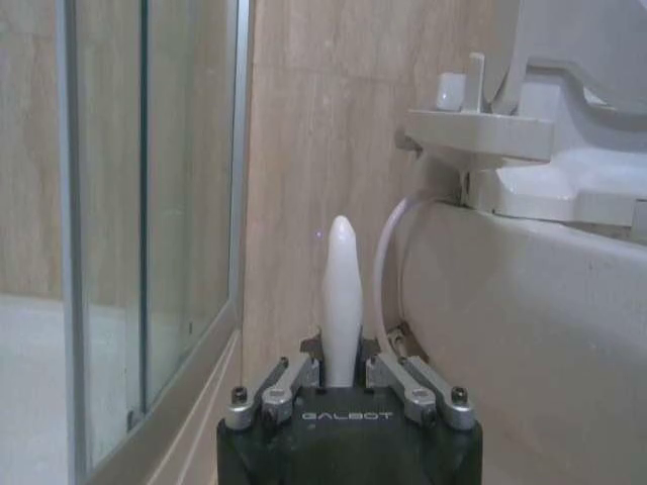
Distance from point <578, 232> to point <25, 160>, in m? 1.013 m
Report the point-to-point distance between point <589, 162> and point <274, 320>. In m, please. 0.619 m
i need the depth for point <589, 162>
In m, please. 0.426 m
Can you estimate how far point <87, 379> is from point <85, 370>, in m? 0.009 m
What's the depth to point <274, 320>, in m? 0.769 m
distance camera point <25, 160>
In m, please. 0.728 m
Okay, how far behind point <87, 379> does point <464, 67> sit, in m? 0.392 m
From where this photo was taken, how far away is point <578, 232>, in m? 0.307 m
